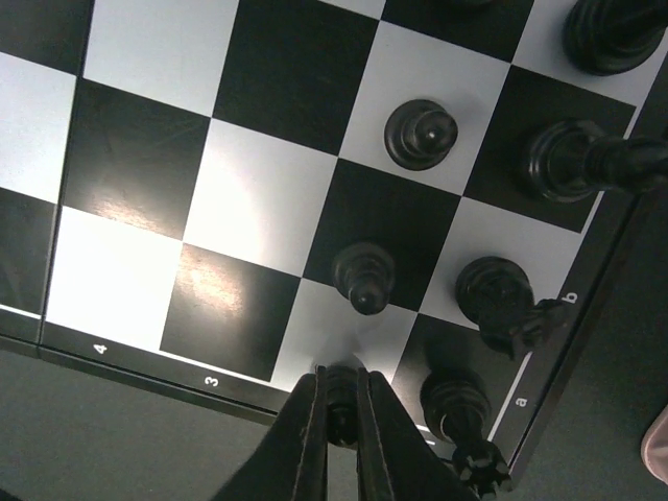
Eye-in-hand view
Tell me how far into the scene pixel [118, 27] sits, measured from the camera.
93 millimeters

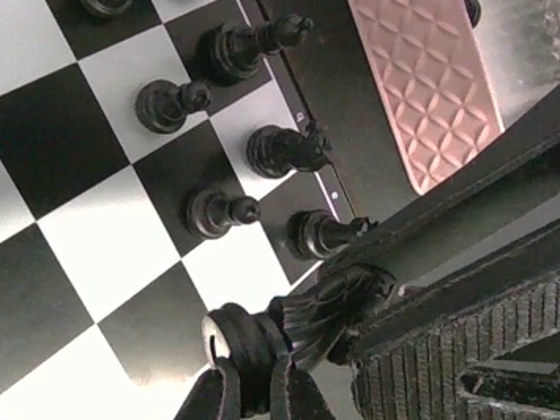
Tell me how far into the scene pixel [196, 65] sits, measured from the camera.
190 millimeters

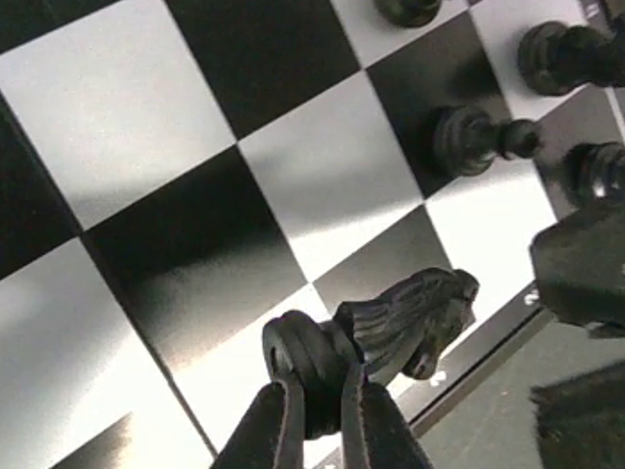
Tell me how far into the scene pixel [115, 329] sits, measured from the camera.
123 millimeters

